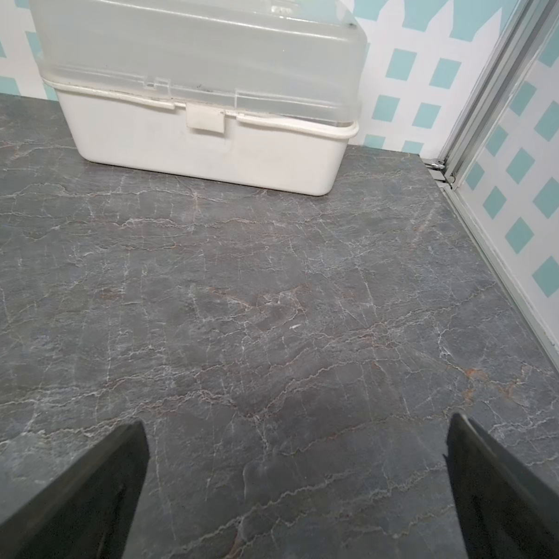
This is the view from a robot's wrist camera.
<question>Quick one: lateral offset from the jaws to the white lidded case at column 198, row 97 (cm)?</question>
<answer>left: 7.8</answer>
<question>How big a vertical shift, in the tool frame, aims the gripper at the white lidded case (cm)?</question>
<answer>up: 9.3</answer>
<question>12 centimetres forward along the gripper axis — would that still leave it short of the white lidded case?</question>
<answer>Yes</answer>
